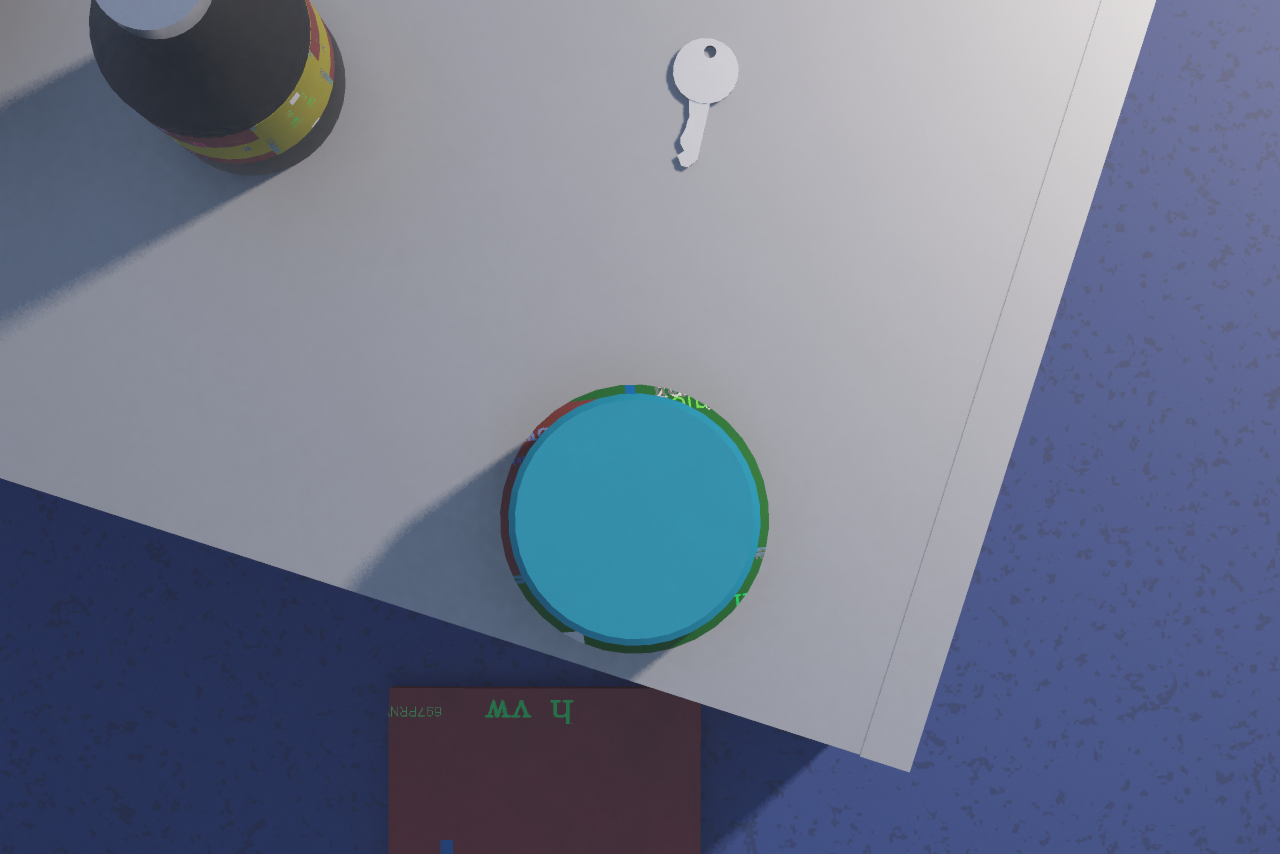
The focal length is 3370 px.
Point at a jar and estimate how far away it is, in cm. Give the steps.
Pixel: (634, 519)
Edge pixels: (500, 519), (768, 519)
Apparent size = 768 - 500 = 268 px
Real size ≈ 8.0 cm
Depth = focal length · real size / apparent size = 3370 · 8.0 / 268 = 100.6 cm
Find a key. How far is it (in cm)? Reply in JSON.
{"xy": [702, 88], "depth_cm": 107.9}
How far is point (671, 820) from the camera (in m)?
1.320
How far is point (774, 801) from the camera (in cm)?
133.4
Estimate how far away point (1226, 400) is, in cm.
133.7
